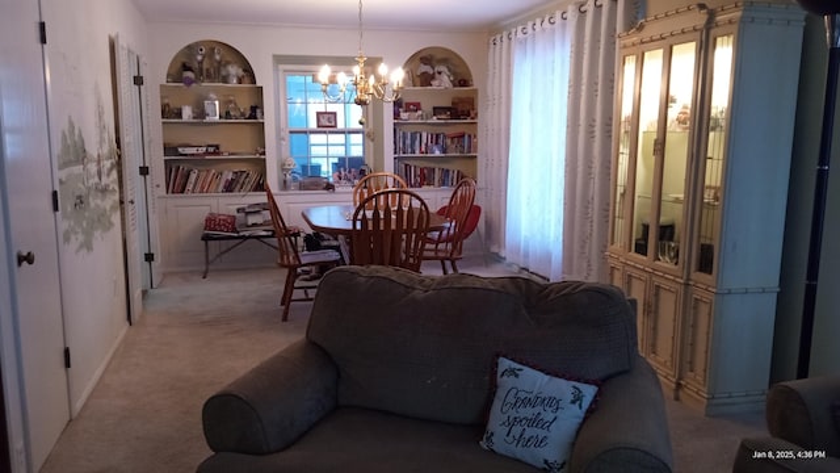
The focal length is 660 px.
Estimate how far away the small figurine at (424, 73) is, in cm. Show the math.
Endpoints: (425, 55), (425, 86)
Real span ≈ 32.0 cm
Span in pixels = 86 − 55 = 31 px
Depth = focal length × real span / span in pixels = 660 × 32.0 / 31 = 681.3 cm
